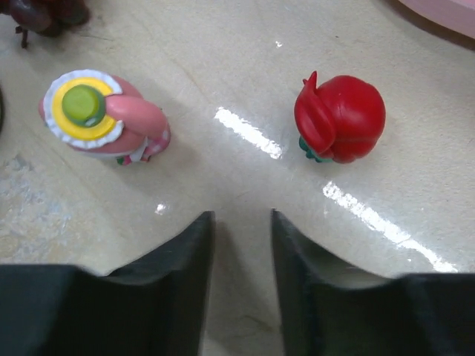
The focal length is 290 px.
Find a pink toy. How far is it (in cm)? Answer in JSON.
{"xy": [91, 109], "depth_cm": 11.4}
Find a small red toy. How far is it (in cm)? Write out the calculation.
Position in the image: (340, 114)
Opposite edges: (294, 113), (383, 125)
Size in pixels = √((383 - 294)² + (125 - 113)²) = 90 px
True size ≈ 3.3 cm
Depth = focal length × true size / size in pixels = 290 × 3.3 / 90 = 10.6 cm
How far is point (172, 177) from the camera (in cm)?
16.6
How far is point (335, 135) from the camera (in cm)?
10.7
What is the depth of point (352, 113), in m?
0.106
